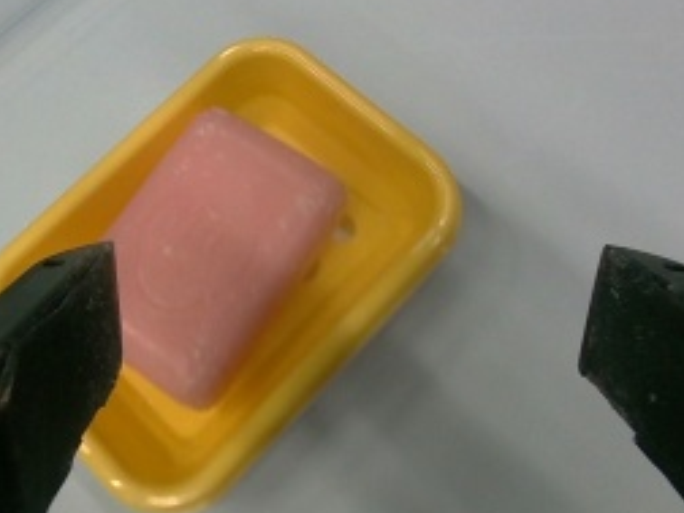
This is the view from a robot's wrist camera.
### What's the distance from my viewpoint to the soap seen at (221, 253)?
161 millimeters

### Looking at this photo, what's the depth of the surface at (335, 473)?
185 millimeters

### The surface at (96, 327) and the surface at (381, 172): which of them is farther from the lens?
the surface at (381, 172)

